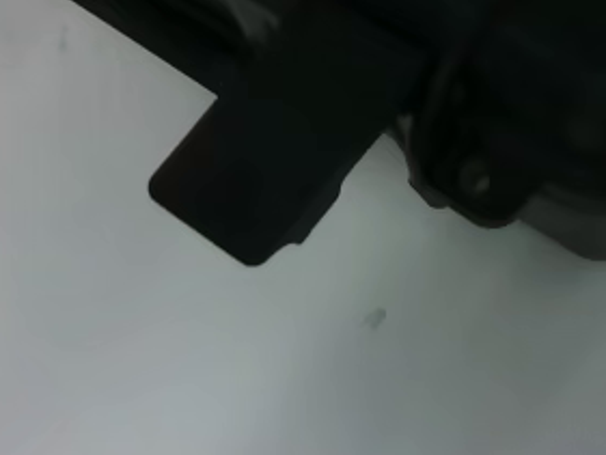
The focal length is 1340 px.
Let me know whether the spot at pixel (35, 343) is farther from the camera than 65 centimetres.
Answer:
no
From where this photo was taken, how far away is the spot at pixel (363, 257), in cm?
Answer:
about 33.8 centimetres
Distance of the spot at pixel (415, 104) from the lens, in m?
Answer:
about 0.230 metres
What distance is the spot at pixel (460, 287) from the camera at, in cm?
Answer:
about 33.3 centimetres
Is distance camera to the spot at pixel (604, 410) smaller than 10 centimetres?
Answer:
no
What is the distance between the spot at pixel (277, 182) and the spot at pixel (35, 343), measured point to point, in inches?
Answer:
about 6.5 inches
